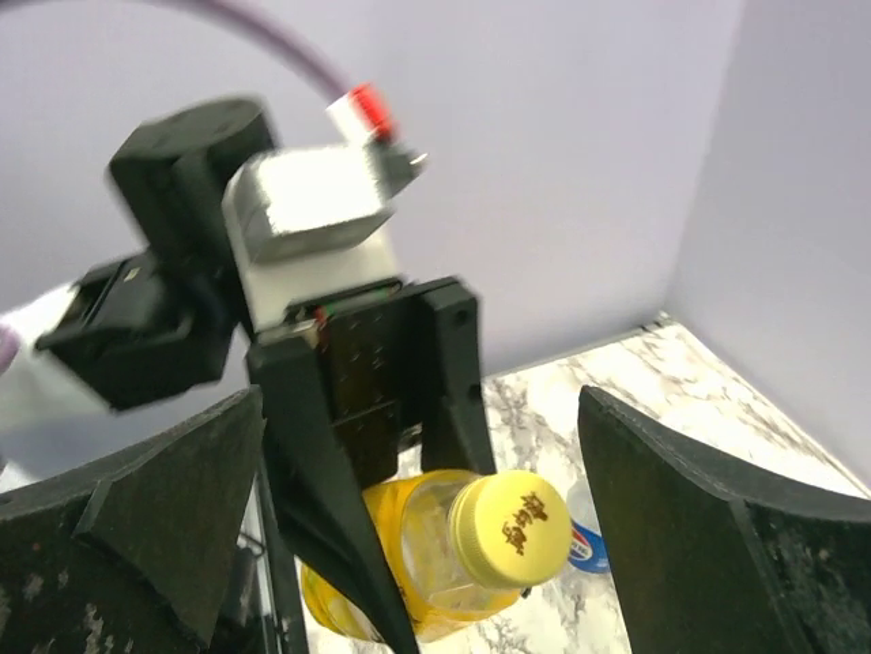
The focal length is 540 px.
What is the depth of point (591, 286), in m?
0.87
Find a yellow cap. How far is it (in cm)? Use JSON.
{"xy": [509, 517], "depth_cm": 13.8}
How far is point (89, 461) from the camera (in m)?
0.74
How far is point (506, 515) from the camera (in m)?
0.14
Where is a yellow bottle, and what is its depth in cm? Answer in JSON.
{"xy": [470, 538], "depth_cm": 13.6}
